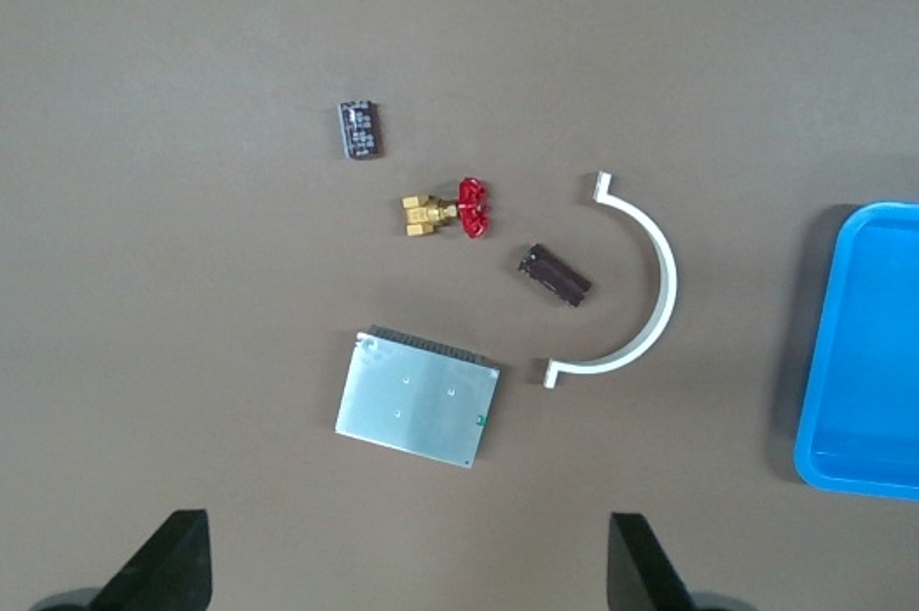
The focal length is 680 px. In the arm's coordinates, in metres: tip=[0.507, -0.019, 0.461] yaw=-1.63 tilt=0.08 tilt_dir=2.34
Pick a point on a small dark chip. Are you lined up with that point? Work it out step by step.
Small dark chip: at (544, 267)
Spot straight below the gripper: (466, 288)
Gap right in the picture ≈ 0.069 m
Gap up in the picture ≈ 0.020 m
Picture right, in the arm's axes = (cos(yaw), sin(yaw)) = (cos(-1.63), sin(-1.63)) = (-0.059, -0.998)
Picture up, in the arm's axes = (-sin(yaw), cos(yaw)) = (0.998, -0.059)
Move = gap right × picture right + gap up × picture up = 0.069 × (-0.059, -0.998) + 0.020 × (0.998, -0.059) = (0.016, -0.070) m
New position = tip + move = (0.507, -0.019) + (0.016, -0.070) = (0.523, -0.089) m
Length of the move = √(0.016² + (-0.070)²) = 0.072 m
Lined up (within 0.02 m)? 0.072 ≥ 0.02, so no
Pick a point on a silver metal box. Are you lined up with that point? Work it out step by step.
Silver metal box: at (416, 398)
Spot straight below the gripper: (466, 288)
Gap right in the picture ≈ -0.045 m
Gap up in the picture ≈ -0.095 m
Picture right, in the arm's axes = (cos(yaw), sin(yaw)) = (cos(-1.63), sin(-1.63)) = (-0.059, -0.998)
Picture up, in the arm's axes = (-sin(yaw), cos(yaw)) = (0.998, -0.059)
Move = gap right × picture right + gap up × picture up = -0.045 × (-0.059, -0.998) + (-0.095) × (0.998, -0.059) = (-0.092, 0.051) m
New position = tip + move = (0.507, -0.019) + (-0.092, 0.051) = (0.415, 0.032) m
Length of the move = √((-0.092)² + 0.051²) = 0.105 m
Lined up (within 0.02 m)? 0.105 ≥ 0.02, so no
